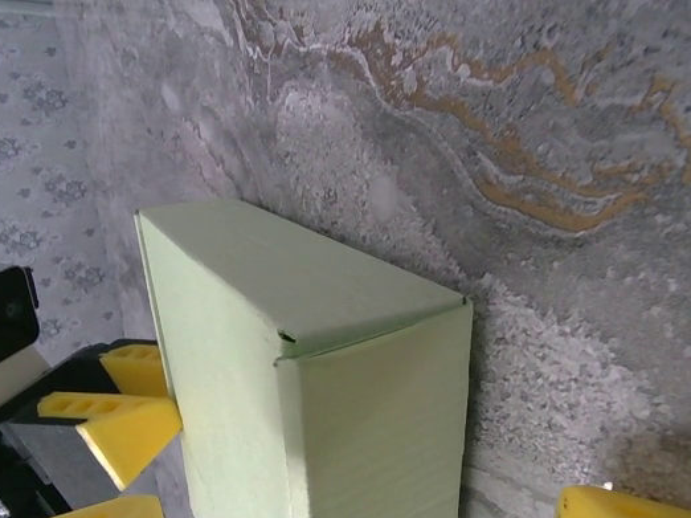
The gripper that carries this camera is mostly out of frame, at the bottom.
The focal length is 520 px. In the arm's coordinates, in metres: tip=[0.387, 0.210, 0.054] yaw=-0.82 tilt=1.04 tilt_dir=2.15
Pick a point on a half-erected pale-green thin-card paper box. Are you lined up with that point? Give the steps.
Half-erected pale-green thin-card paper box: pixel (318, 361)
Where the gripper would land if lowered vertically: (513, 451)
Offset right in the image ≈ -0.007 m
Offset up in the image ≈ 0.028 m
Image right, in the arm's axes = (cos(yaw), sin(yaw)) = (cos(-0.82), sin(-0.82)) = (0.682, -0.731)
Image up, in the arm's axes = (-sin(yaw), cos(yaw)) = (0.731, 0.682)
Move = offset right · image right + offset up · image up = -0.007 · (0.682, -0.731) + 0.028 · (0.731, 0.682) = (0.016, 0.024) m
Target = tip + move = (0.387, 0.210) + (0.016, 0.024) = (0.403, 0.234) m
Distance to move = √(0.016² + 0.024²) = 0.029 m
Lined up (within 0.02 m)? 0.029 ≥ 0.02, so no
